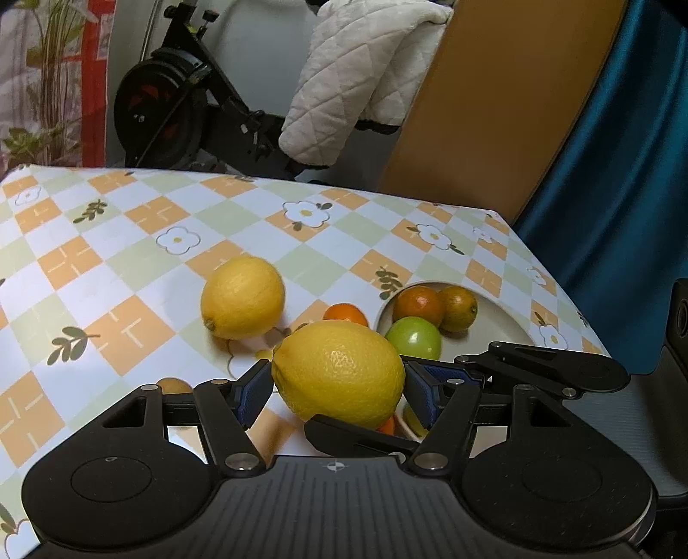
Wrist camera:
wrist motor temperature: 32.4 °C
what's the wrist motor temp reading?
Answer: 32.4 °C
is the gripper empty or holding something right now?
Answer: It's holding a yellow lemon-like fruit between its fingers.
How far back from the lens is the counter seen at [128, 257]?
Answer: 9.7 inches
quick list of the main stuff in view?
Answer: gripper, fruit, plate, tablecloth, exercise bike, white quilted item, blue curtain
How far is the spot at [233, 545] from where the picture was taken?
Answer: 1.4 inches
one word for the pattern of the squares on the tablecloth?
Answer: checkered
